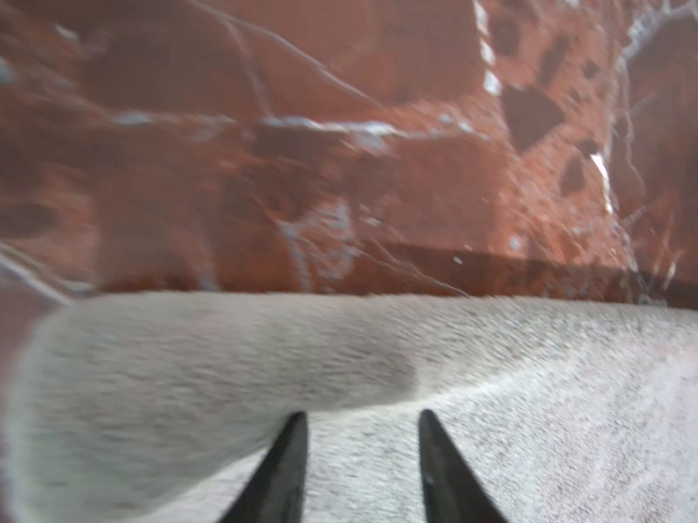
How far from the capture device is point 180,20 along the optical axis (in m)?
0.083

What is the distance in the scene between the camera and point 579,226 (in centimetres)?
12.7

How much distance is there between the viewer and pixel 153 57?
0.083 meters

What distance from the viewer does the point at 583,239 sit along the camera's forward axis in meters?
0.129

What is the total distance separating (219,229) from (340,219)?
0.040 metres

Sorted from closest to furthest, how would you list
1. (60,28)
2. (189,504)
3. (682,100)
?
(60,28) < (189,504) < (682,100)

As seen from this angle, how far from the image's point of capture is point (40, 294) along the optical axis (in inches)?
3.56

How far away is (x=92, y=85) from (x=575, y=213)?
0.176 meters

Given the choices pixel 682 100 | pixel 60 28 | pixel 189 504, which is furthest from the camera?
pixel 682 100

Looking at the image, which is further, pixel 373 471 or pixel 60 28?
pixel 373 471

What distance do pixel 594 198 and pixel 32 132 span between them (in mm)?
198

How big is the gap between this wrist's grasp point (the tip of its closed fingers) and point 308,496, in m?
0.040

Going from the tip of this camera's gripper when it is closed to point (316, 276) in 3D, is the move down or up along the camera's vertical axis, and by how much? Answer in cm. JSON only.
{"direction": "up", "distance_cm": 4.6}

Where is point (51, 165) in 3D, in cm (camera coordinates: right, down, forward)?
(-8.1, -2.4, 8.4)

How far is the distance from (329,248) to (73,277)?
0.251 feet

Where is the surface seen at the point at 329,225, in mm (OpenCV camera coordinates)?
(-7, -12, 104)

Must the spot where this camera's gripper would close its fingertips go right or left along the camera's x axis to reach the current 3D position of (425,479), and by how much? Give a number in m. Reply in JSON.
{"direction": "right", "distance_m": 0.018}

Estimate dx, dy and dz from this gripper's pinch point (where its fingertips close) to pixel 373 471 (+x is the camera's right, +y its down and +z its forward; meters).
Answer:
(0.006, 0.027, 0.022)

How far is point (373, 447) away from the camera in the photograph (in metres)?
0.112

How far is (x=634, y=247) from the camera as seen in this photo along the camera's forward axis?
0.137m

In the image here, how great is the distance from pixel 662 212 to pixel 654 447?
11.6 cm

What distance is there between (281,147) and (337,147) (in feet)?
0.060

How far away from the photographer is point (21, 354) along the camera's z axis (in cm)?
9.3

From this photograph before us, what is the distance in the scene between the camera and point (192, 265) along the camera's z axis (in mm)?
97

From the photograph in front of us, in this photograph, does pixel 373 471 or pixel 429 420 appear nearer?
pixel 429 420

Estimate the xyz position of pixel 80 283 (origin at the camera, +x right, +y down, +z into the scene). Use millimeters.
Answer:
(-80, 6, 92)
